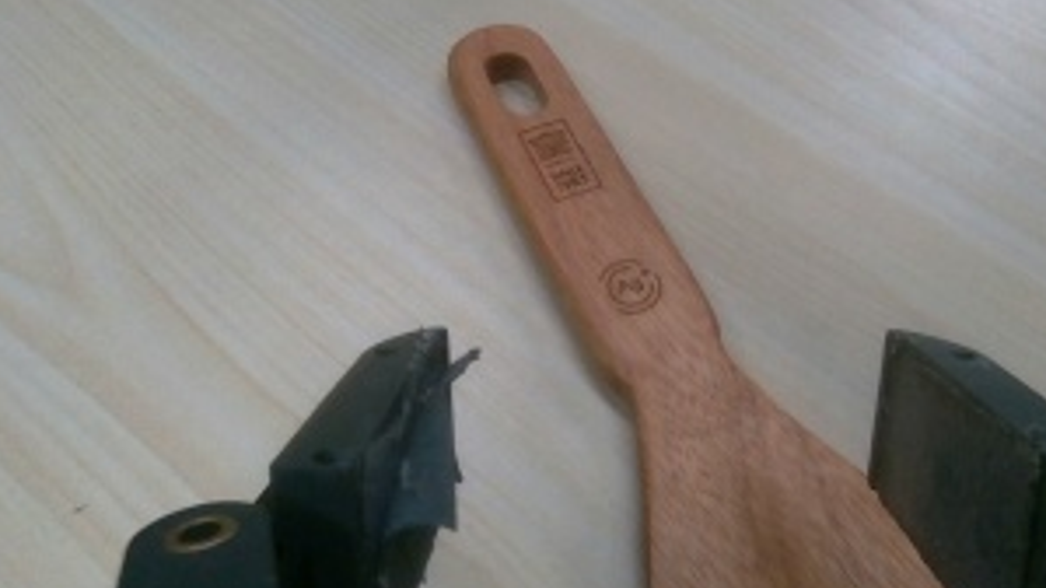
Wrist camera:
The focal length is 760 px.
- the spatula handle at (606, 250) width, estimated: 24 millimeters
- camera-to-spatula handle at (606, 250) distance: 146 millimeters
